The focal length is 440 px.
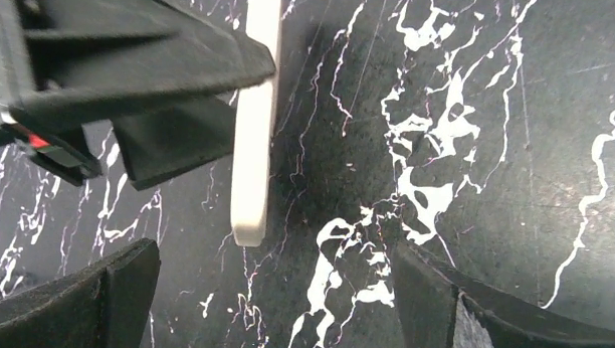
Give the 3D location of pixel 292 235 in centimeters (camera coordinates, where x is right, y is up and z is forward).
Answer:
(-0.8, -3.4, 23.9)

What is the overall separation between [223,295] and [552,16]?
8.60 inches

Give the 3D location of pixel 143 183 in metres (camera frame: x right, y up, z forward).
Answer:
(-0.087, -0.005, 0.228)

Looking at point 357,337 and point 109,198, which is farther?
point 109,198

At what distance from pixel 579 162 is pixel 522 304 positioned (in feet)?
0.352

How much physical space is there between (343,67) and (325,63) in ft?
0.042

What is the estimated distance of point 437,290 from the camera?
0.102 meters

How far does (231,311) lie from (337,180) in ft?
0.329

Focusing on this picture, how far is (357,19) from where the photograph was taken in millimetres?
244

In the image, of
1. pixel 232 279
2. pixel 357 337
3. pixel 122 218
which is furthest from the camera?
pixel 122 218

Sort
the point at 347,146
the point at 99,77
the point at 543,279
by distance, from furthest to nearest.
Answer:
the point at 347,146 > the point at 543,279 > the point at 99,77

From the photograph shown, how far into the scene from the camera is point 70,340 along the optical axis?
0.088 metres

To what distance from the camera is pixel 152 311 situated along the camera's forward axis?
0.289 meters

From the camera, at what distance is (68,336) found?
8.7cm

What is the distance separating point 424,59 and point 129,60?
138 millimetres

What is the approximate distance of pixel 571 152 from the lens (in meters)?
0.175

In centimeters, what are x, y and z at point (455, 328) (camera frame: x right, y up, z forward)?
(3.2, -3.3, 9.2)

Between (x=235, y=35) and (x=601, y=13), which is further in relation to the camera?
(x=601, y=13)

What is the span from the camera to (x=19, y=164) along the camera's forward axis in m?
0.442

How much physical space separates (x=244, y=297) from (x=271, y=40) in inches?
5.83

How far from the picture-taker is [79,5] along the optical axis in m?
0.148

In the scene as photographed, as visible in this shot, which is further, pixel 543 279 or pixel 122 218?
pixel 122 218

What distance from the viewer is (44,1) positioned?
0.145 meters
